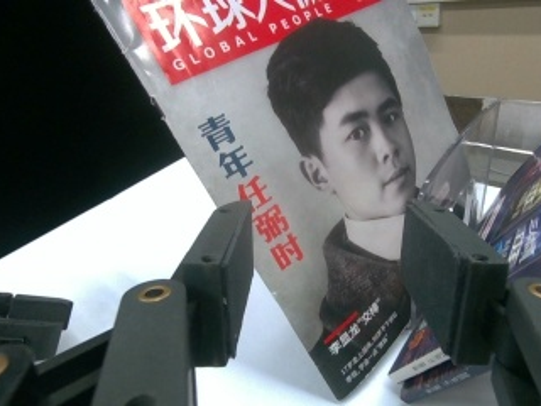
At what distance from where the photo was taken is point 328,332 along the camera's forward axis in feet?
0.738

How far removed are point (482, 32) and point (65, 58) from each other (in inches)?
54.26

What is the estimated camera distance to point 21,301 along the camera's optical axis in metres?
0.286

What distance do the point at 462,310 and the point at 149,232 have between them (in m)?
0.400

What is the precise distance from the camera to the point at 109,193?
134.5 centimetres

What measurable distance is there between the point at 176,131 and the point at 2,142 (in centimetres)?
113.9

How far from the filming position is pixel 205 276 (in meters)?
0.074

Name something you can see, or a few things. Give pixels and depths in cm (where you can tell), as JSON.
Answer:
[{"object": "magazine", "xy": [310, 170], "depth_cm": 22.8}, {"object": "clear stand", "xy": [486, 142]}]

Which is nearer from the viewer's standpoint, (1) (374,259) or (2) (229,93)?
(2) (229,93)

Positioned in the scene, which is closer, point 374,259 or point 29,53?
point 374,259

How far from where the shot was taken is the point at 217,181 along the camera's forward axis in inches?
8.01

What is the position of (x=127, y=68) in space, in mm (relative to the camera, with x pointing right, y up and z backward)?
(-477, 452, -1267)

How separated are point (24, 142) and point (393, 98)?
117.9cm

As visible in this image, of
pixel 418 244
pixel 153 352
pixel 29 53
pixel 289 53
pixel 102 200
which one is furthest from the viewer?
pixel 102 200

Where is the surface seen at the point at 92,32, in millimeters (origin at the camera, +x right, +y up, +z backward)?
(-545, 522, -1162)

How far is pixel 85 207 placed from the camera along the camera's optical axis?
1.294 metres

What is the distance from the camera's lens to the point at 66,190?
4.050ft

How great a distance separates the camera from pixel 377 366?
0.794ft
